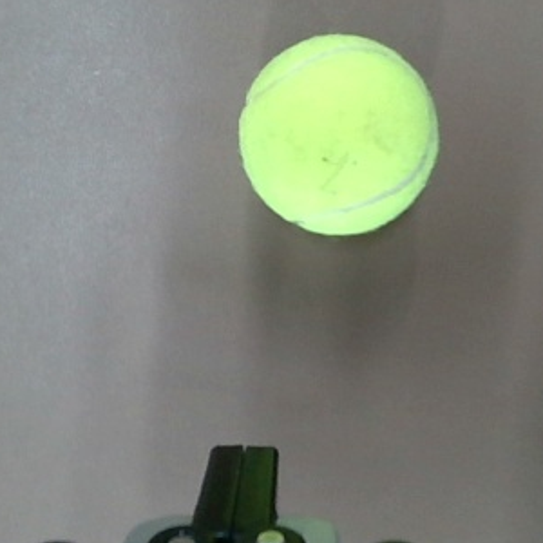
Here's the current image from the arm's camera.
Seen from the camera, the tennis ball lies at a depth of 21.0 cm.
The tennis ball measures 6.3 cm across.
